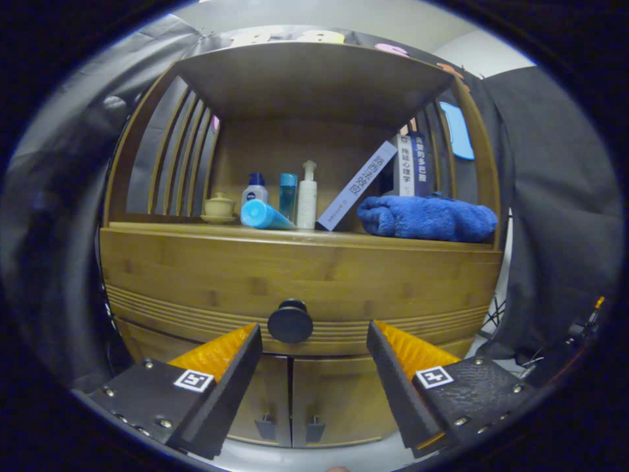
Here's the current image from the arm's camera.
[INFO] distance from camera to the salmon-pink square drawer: Can't see any salmon-pink square drawer.
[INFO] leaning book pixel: [356, 186]
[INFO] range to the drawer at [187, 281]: 186mm.
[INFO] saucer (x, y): [219, 219]
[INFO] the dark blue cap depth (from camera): 467mm.
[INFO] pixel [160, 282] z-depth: 185mm.
